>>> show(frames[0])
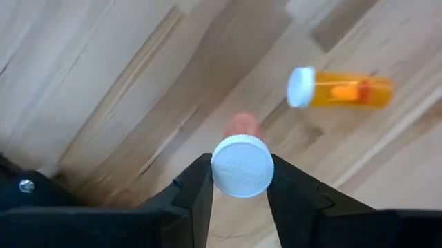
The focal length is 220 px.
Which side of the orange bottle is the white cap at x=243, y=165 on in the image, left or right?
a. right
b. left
b
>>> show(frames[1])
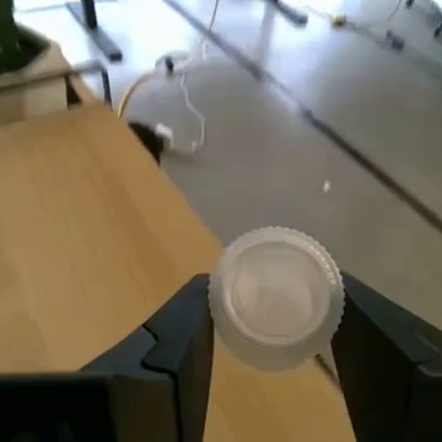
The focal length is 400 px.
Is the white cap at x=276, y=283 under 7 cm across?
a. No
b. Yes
b
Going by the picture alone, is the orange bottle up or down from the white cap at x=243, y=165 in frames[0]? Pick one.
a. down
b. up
b
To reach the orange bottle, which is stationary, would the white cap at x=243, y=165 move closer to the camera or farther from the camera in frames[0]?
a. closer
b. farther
b
